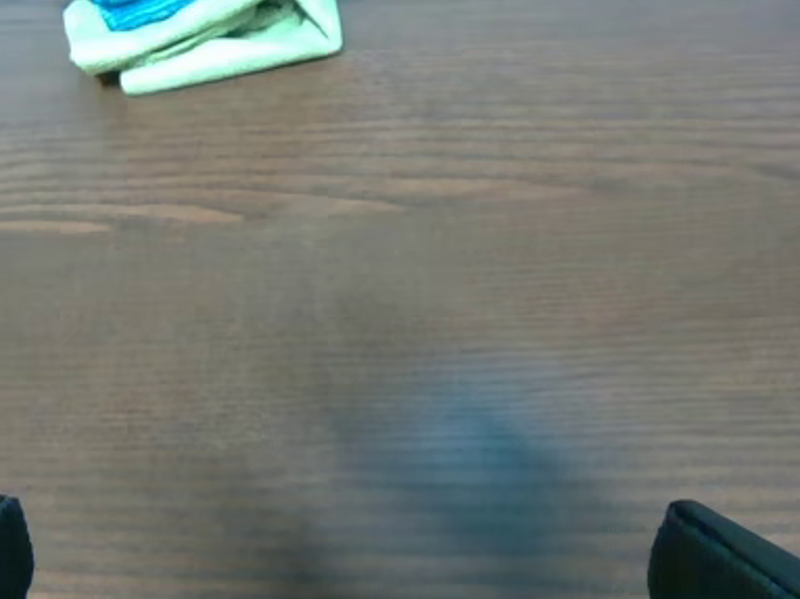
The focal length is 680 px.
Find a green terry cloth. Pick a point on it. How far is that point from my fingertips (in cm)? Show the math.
Where the fingertips would meet: pixel (325, 533), depth ~ 9.5 cm
Green terry cloth: pixel (255, 28), depth ~ 39.1 cm
Forward = object depth - fingertip depth = 39.1 - 9.5 = 29.6 cm
Right of the fingertips ~ -4.3 cm
Down from the fingertips ~ -18.7 cm
Straight-line distance = sqrt(forward**2 + right**2 + down**2) = sqrt(29.6**2 + (-4.3)**2 + (-18.7)**2) = 35.3 cm
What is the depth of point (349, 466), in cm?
23.3
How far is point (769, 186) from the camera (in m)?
0.308
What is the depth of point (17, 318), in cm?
28.6
